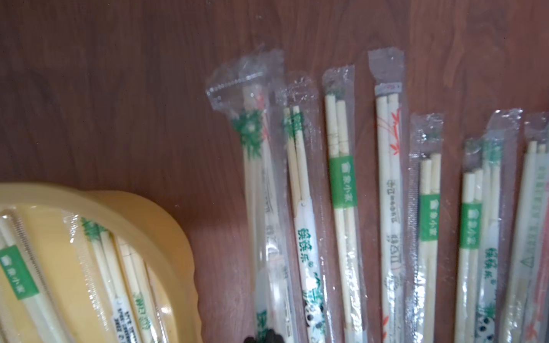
- distance the shallow yellow tray at 180,234 and the surface at 77,52
A) 0.06 meters
B) 0.02 meters
C) 0.04 meters
D) 0.10 meters
- D
- In the actual world, the surface at 227,278 is how far from the surface at 543,60?
A) 0.99 meters
B) 0.35 meters
C) 0.21 meters
D) 0.59 meters
- C
- 0.3 meters: is the surface at 79,229 farther than that from the camera?
A) Yes
B) No
- B
- How far is the surface at 543,302 from where the picture was taken?
A) 0.17 meters
B) 0.09 meters
- A
- Guess how far the shallow yellow tray at 180,234 is from the lens.
A) 0.14 meters
B) 0.07 meters
C) 0.10 meters
- A
- Say the depth of the surface at 80,263.
A) 0.07 meters
B) 0.13 meters
C) 0.04 meters
- B
